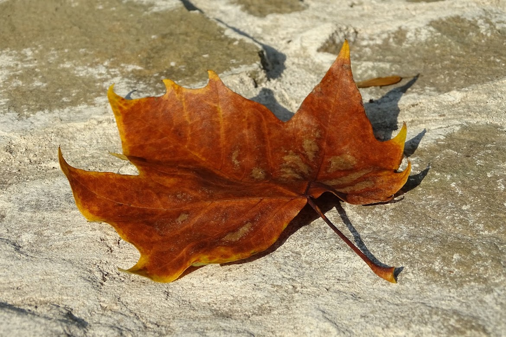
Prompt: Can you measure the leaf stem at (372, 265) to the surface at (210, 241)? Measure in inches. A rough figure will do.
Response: 3 inches

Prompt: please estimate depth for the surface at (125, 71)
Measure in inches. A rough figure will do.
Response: 20 inches

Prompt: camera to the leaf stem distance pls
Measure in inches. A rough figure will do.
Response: 14 inches

